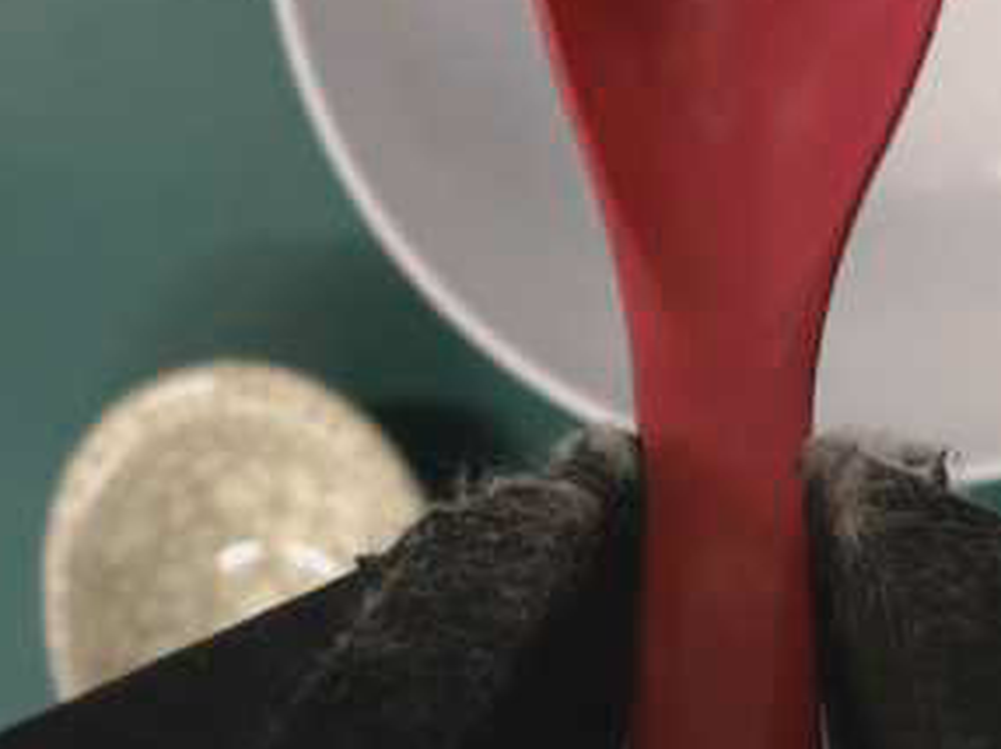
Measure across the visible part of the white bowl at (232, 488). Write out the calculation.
Real span: about 5.7 cm
Edges: (42, 570), (370, 421)
Apparent span = sqrt((370 - 42)^2 + (570 - 421)^2) = 360 px
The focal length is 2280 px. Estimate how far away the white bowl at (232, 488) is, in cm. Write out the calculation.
Depth = focal length * real span / apparent span = 2280 * 5.7 / 360 = 36.1 cm
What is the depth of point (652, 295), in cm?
16.8
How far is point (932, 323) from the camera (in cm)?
31.2
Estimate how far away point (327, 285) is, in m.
0.362
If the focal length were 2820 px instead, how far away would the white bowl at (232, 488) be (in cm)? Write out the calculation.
Depth = focal length * real span / apparent span = 2820 * 5.7 / 360 = 44.6 cm
